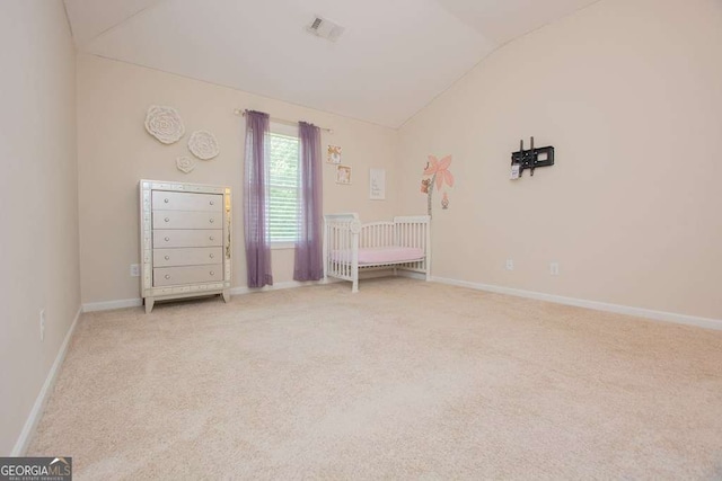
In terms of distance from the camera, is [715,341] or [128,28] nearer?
[715,341]

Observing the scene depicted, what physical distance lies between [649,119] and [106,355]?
4013mm

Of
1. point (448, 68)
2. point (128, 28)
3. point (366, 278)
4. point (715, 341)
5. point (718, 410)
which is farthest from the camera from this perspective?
point (366, 278)

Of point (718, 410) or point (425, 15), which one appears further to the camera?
point (425, 15)

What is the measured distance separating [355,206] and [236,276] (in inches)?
70.4

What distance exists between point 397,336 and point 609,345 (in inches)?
49.6

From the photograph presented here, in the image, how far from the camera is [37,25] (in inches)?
56.6

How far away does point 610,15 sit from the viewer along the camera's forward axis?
2.64 m

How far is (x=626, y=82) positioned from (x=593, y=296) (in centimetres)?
178

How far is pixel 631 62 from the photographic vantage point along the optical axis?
2.55 meters

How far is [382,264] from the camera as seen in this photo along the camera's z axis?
3.79 metres

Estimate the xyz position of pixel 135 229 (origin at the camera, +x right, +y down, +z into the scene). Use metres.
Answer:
(-2.03, -0.10, 2.89)

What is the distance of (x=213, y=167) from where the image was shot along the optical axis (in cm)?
326

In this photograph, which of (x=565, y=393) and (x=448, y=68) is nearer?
(x=565, y=393)

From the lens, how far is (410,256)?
4.05 m

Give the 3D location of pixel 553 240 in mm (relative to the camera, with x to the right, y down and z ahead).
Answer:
(1828, 0, 3043)

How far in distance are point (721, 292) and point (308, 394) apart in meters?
2.85

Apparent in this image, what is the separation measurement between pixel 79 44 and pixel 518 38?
398cm

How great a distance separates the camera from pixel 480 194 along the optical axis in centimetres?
368

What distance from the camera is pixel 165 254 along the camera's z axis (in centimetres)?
265

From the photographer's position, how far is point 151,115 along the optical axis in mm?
2898

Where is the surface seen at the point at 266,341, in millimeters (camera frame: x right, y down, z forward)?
(-585, 630, 1987)

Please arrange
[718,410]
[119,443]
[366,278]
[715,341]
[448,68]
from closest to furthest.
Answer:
1. [119,443]
2. [718,410]
3. [715,341]
4. [448,68]
5. [366,278]
